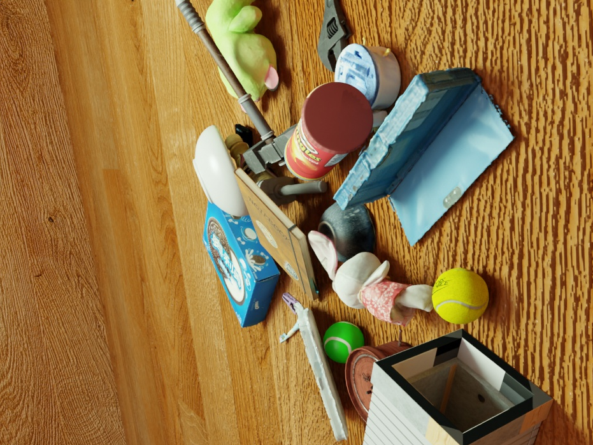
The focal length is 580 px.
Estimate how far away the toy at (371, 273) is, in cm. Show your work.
Edges: (309, 244), (431, 296)
True size ~ 18.5 cm
Apparent size = sqrt((431 - 309)**2 + (296 - 244)**2) = 133 px
Depth = focal length * true size / apparent size = 580 * 18.5 / 133 = 80.7 cm
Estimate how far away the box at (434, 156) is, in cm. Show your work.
Edges: (470, 69), (342, 208)
True size ~ 22.5 cm
Apparent size = sqrt((470 - 342)**2 + (208 - 69)**2) = 189 px
Depth = focal length * true size / apparent size = 580 * 22.5 / 189 = 69.0 cm
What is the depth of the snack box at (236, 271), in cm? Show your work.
Edges: (209, 201), (263, 321)
True size ~ 26.8 cm
Apparent size = sqrt((263 - 209)**2 + (321 - 201)**2) = 132 px
Depth = focal length * true size / apparent size = 580 * 26.8 / 132 = 117.8 cm
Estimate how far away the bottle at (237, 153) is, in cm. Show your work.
Edges: (227, 136), (265, 180)
True size ~ 10.6 cm
Apparent size = sqrt((265 - 227)**2 + (180 - 136)**2) = 58 px
Depth = focal length * true size / apparent size = 580 * 10.6 / 58 = 106.0 cm
